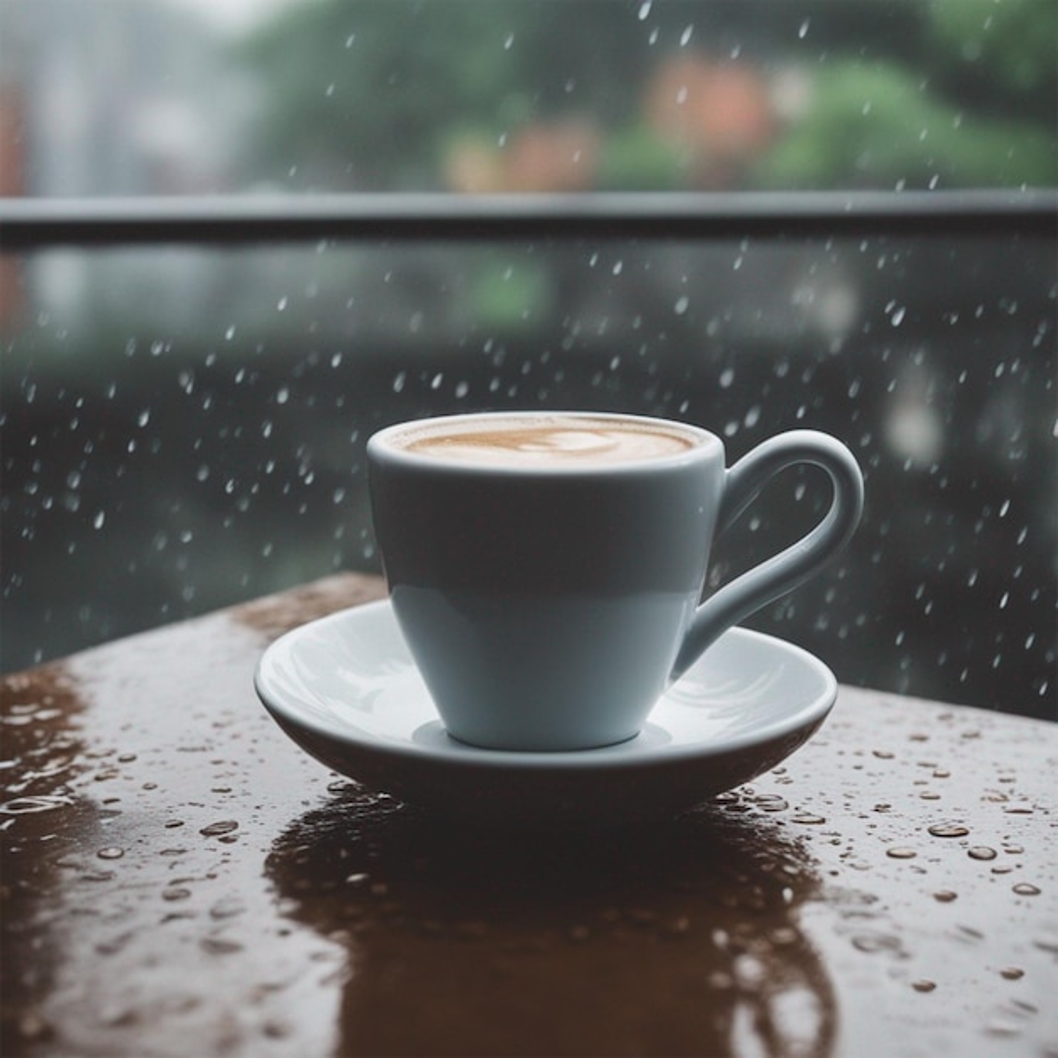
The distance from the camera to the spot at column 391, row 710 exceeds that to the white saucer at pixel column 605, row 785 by 3.5 inches.
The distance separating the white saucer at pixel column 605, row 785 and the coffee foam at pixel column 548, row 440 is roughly 4.1 inches.
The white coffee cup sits 20.9 inches from the camera.
